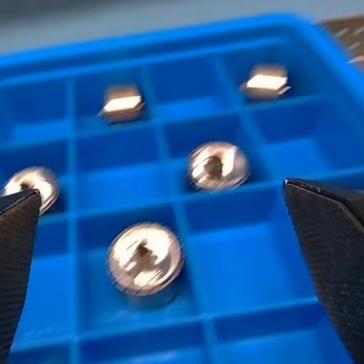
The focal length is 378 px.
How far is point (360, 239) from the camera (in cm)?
7.2
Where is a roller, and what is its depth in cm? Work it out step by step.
Location: (145, 258)
Edge pixels: (145, 223), (145, 306)
Apparent span = 306 - 223 = 83 px
True span ≈ 3.8 cm
Depth = focal length * true span / apparent span = 378 * 3.8 / 83 = 17.3 cm
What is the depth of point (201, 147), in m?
0.22
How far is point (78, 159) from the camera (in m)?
0.23
